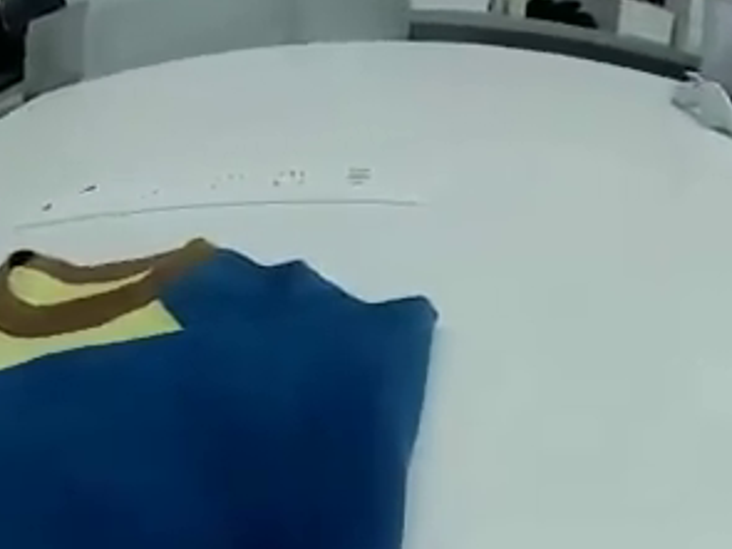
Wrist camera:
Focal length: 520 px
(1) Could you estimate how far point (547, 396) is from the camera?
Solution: It's 17.2 centimeters away.
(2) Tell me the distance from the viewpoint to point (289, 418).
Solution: The camera is 14.9 centimeters from point (289, 418).
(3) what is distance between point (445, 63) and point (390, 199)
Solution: It's about 43.3 centimeters.
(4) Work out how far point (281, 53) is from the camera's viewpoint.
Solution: About 76.5 centimeters from the camera.
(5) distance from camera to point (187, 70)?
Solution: I'd say 73.9 centimeters.
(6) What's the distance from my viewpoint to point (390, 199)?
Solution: Depth: 29.8 centimeters.
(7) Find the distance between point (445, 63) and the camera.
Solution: 64.7 centimeters or so.
